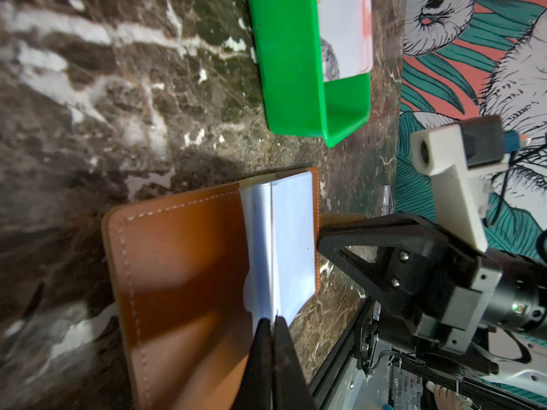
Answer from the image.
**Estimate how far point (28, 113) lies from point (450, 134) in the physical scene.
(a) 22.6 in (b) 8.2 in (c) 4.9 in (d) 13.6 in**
(b) 8.2 in

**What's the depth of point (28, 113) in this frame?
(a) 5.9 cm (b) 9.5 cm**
(a) 5.9 cm

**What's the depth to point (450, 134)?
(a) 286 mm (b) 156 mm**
(b) 156 mm

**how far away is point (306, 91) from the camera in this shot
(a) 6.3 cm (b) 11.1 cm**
(b) 11.1 cm

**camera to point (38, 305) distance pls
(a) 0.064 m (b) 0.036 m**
(a) 0.064 m

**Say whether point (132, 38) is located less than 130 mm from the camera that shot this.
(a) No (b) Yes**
(b) Yes

